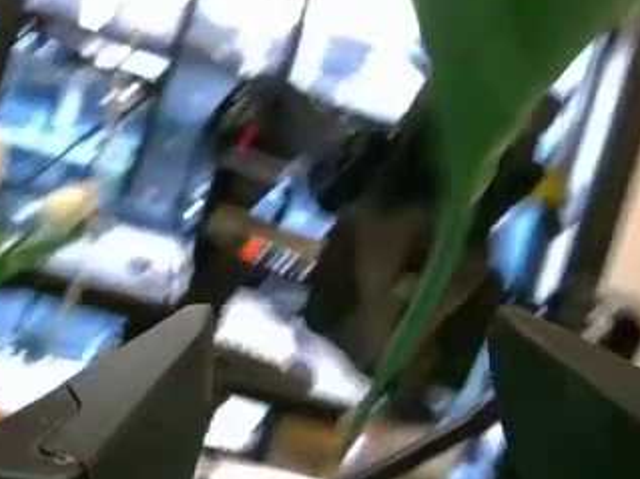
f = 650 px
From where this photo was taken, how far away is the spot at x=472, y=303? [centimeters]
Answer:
24.0 cm.
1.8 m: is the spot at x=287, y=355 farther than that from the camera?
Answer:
No.
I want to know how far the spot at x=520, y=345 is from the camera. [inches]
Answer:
3.7 in.
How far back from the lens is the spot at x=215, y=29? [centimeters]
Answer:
275.4 cm.
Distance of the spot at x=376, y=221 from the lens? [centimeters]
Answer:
24.8 cm.
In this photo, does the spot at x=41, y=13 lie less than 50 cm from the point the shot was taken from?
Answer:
No.
